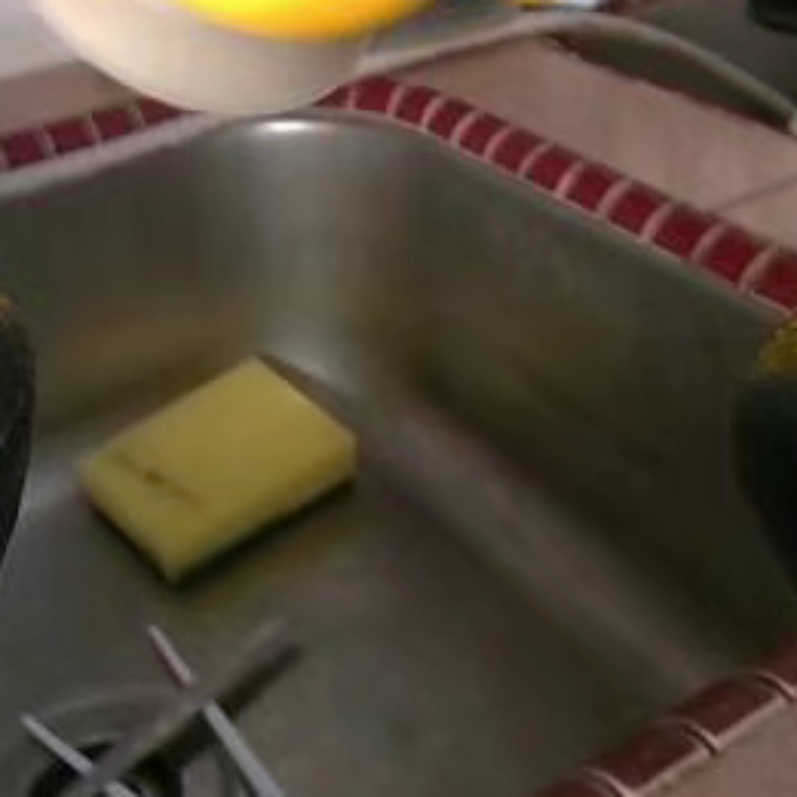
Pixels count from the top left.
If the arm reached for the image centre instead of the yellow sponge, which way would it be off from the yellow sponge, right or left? right
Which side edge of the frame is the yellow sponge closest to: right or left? left
